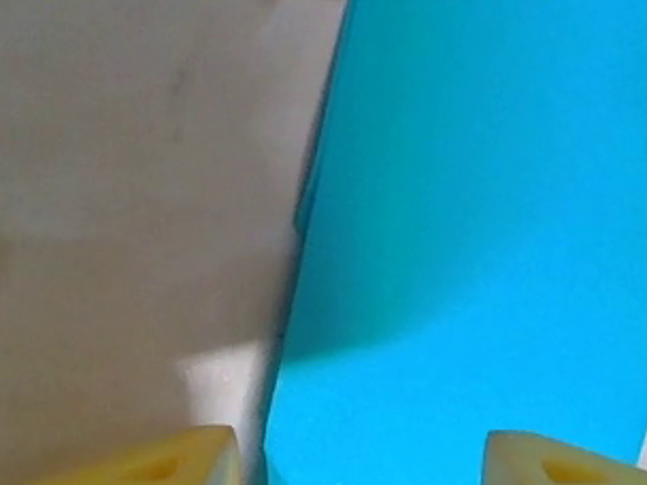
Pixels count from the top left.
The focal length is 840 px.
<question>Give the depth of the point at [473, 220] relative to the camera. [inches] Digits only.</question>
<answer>4.5</answer>
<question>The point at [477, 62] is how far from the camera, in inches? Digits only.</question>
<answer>4.0</answer>
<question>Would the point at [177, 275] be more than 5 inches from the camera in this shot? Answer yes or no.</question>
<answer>No</answer>
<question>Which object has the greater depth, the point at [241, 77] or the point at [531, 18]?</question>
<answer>point at [531, 18]</answer>
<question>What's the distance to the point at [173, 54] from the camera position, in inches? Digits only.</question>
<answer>3.0</answer>
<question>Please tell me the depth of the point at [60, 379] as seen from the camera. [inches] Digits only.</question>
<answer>3.4</answer>
